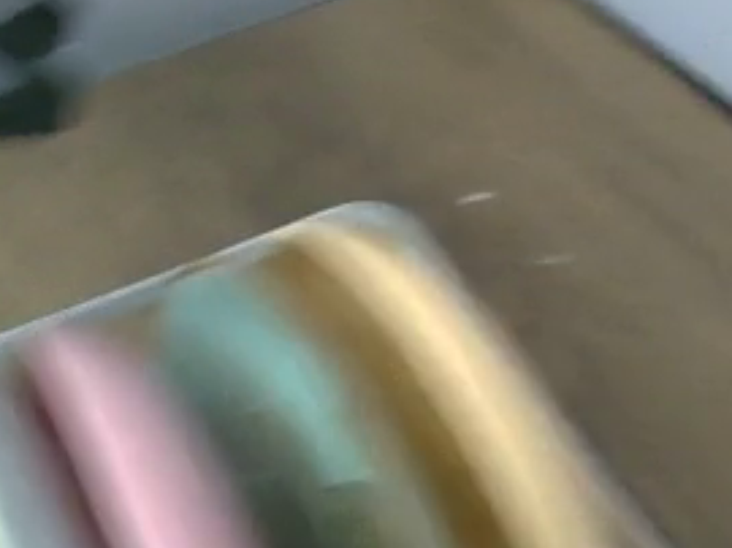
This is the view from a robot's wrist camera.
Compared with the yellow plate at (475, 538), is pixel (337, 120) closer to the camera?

Nope.

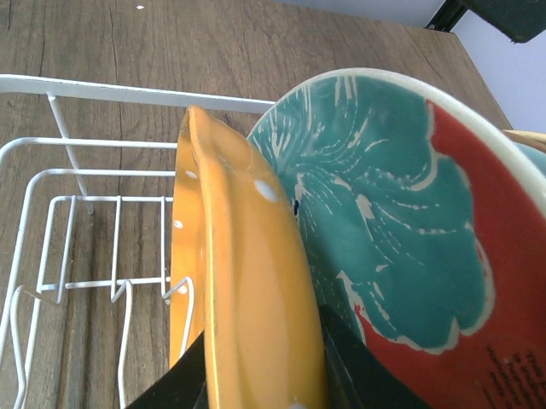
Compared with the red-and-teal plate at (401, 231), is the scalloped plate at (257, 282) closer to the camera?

Yep.

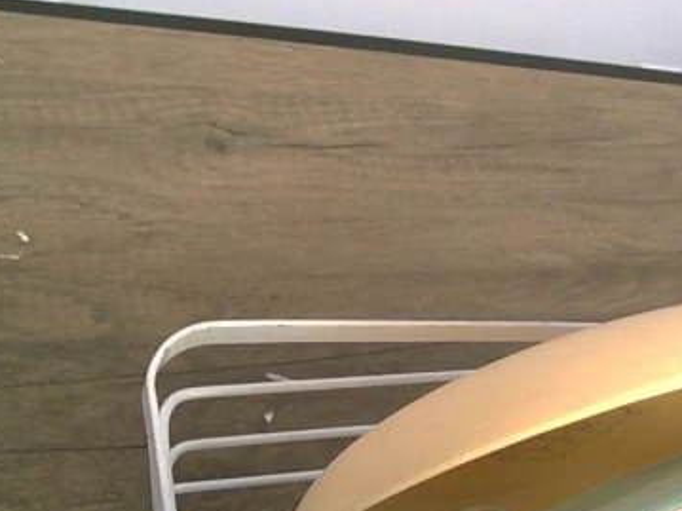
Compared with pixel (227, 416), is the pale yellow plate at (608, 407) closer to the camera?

Yep.

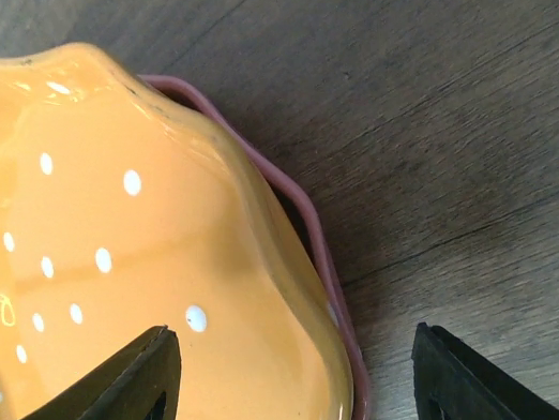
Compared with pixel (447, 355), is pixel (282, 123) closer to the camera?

Nope.

